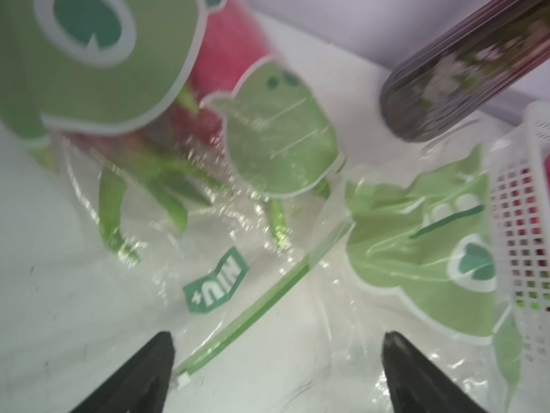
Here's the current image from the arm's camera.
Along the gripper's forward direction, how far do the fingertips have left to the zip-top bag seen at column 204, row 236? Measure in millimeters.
133 mm
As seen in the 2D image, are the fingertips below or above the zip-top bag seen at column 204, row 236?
below
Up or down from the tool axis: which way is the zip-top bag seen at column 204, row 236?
down
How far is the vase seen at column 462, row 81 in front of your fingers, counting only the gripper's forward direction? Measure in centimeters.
22 cm
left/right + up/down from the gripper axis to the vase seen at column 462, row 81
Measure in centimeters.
right by 19 cm / up by 9 cm
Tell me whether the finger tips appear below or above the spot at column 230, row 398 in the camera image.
above
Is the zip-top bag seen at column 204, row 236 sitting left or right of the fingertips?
left
